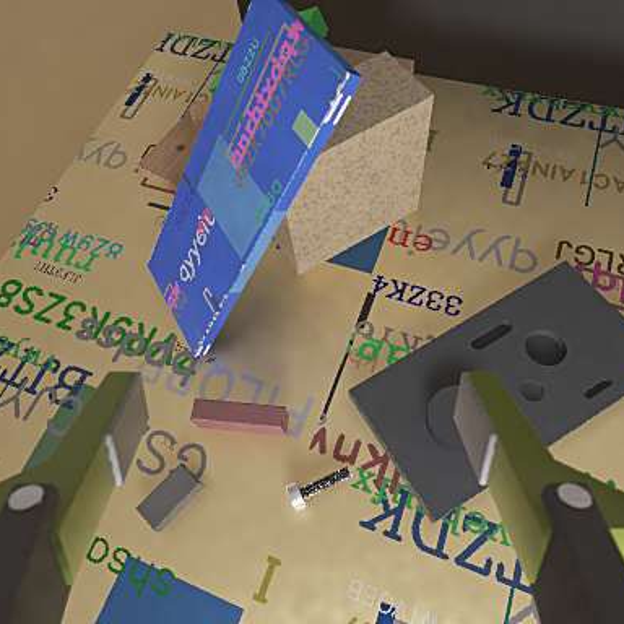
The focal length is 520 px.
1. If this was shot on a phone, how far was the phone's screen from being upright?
62 degrees
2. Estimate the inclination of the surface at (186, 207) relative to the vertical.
39 degrees
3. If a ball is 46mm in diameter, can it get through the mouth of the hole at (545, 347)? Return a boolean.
False
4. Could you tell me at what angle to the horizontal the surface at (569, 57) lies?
90 degrees
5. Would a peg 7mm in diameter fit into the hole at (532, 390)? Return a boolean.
True
